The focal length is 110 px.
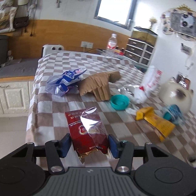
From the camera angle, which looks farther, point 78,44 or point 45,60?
point 78,44

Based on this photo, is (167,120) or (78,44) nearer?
(167,120)

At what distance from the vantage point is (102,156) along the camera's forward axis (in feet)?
0.511

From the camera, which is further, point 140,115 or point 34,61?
point 34,61

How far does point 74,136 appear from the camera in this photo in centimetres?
12.4

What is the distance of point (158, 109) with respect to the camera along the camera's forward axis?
351mm

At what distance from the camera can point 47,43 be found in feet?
3.999

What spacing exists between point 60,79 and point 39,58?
4.289ft

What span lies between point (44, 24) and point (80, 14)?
1.613 ft

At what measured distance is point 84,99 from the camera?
0.927ft

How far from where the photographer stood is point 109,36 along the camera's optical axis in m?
1.483

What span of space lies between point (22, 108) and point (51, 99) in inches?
39.72

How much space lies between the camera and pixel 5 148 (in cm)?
66.3

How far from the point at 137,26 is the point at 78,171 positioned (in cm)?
164.2

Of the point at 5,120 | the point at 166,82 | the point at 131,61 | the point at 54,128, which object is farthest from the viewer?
the point at 131,61

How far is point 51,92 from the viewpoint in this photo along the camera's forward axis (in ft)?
0.822

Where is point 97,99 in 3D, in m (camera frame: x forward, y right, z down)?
(0.293, 0.000, 0.004)

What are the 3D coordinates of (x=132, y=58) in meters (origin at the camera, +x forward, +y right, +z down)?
(1.319, 0.443, -0.504)

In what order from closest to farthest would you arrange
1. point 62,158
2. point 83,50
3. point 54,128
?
point 62,158 → point 54,128 → point 83,50

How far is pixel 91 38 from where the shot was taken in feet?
4.660

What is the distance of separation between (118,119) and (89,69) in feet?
1.079

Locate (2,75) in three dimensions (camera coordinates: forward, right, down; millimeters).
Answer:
(730, -844, -232)

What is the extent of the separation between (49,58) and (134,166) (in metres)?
0.595
